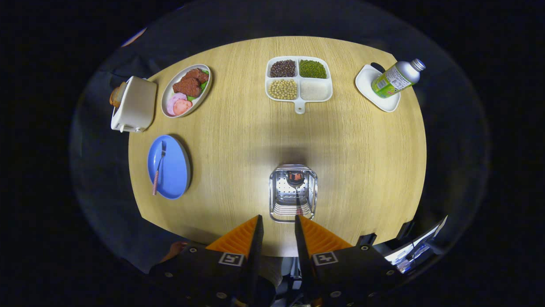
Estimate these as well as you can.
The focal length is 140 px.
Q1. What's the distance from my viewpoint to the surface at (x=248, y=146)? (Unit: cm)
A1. 33 cm

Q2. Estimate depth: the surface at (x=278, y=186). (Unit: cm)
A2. 30 cm

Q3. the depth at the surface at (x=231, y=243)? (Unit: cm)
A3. 8 cm

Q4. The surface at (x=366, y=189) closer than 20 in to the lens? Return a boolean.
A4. true

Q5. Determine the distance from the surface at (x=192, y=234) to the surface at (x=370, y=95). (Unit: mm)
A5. 721 mm

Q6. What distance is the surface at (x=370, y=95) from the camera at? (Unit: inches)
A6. 11 in

